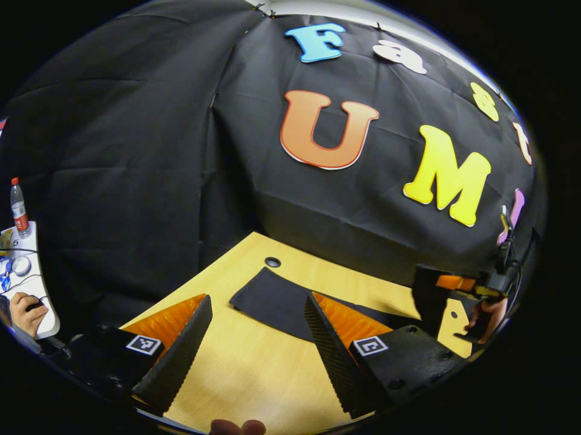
Prompt: The spot at pixel [276, 254] to the point at [274, 304], how far?
Response: about 0.255 metres

Prompt: Where along the depth axis is the spot at pixel [372, 154], counting from the camera?
Response: about 0.558 metres

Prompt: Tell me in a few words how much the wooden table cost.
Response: Can't tell from a photo.

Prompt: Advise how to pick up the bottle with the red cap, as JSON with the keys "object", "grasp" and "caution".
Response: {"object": "bottle with red cap", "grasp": "close the fingers around the middle of its body and lift it upright", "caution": "squeeze gently so it doesn't crumple, and avoid tipping it"}

Prompt: Guess how far the spot at pixel [276, 254] is from the lens.
Response: about 0.662 metres

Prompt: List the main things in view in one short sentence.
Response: A wooden table with a dark mat, black and orange gripper fingers, colourful letters on a black curtain, a bottle on a white table, and parts of people's hands are in view.

Prompt: Which object lies further away from the lens, the point at [274, 304] or the spot at pixel [271, 357]?
Response: the point at [274, 304]

